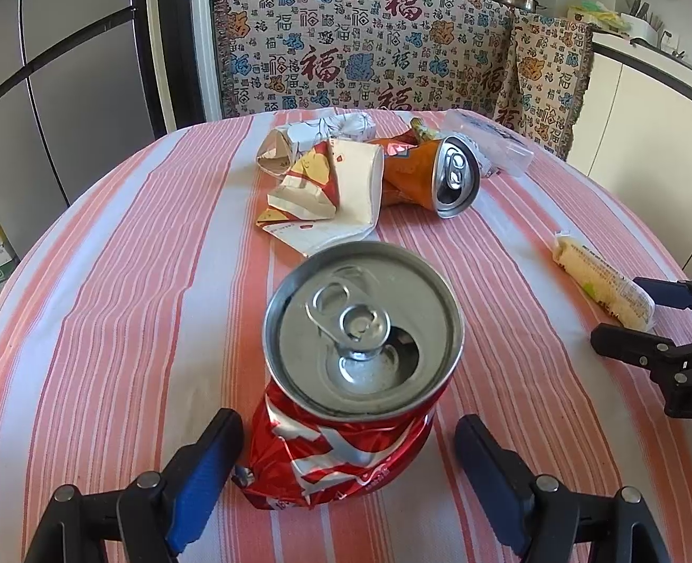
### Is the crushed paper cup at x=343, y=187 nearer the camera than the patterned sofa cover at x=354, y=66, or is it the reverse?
crushed paper cup

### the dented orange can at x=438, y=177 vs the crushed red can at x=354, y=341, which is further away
dented orange can

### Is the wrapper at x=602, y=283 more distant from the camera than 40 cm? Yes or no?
No.

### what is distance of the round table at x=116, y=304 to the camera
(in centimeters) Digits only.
15

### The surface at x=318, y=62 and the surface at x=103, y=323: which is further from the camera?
surface at x=318, y=62

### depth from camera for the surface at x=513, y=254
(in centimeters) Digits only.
20

